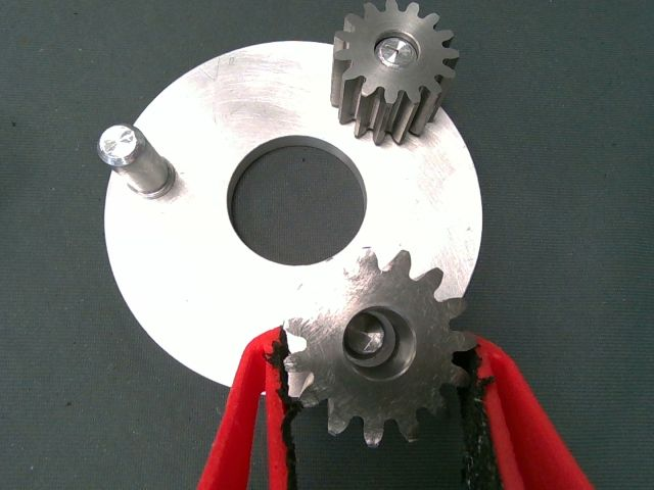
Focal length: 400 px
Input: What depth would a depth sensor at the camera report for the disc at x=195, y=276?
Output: 135 mm
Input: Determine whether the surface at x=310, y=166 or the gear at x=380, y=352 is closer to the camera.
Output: the gear at x=380, y=352
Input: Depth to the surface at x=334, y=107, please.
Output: 148 mm
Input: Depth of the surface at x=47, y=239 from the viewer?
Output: 141 mm
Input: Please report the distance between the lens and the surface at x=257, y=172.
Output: 150 mm
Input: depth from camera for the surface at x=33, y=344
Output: 134 mm
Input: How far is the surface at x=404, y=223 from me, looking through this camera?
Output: 140 mm
